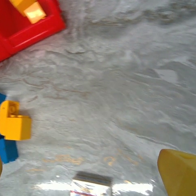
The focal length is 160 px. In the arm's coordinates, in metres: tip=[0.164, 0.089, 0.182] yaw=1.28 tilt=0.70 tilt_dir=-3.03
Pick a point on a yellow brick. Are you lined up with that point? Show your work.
Yellow brick: at (14, 120)
Where the gripper would land if lowered vertically: (113, 139)
Error right in the picture ≈ -0.165 m
Error up in the picture ≈ 0.033 m
Picture right, in the arm's axes = (cos(yaw), sin(yaw)) = (cos(1.28), sin(1.28)) = (0.287, 0.958)
Picture up, in the arm's axes = (-sin(yaw), cos(yaw)) = (-0.958, 0.287)
Move = error right × picture right + error up × picture up = -0.165 × (0.287, 0.958) + 0.033 × (-0.958, 0.287) = (-0.079, -0.149) m
New position = tip + move = (0.164, 0.089) + (-0.079, -0.149) = (0.085, -0.060) m
Length of the move = √((-0.079)² + (-0.149)²) = 0.169 m
Lined up (within 0.02 m)? 0.169 ≥ 0.02, so no
